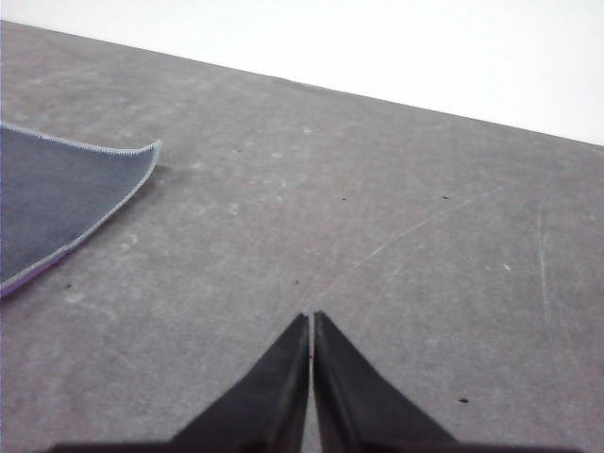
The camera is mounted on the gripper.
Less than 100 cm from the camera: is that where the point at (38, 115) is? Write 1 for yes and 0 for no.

1

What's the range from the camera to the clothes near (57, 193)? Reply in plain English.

I'd estimate 34.8 cm.

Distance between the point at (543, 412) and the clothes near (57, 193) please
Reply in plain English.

The distance is about 37.8 cm.

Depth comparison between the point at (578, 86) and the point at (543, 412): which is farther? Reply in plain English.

Farther: the point at (578, 86)

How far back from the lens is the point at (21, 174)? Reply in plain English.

Looks like 36.4 cm.

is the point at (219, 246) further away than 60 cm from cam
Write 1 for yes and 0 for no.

0

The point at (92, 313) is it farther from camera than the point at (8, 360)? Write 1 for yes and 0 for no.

1

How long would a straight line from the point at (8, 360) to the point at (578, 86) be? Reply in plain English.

My estimate is 73.8 cm.

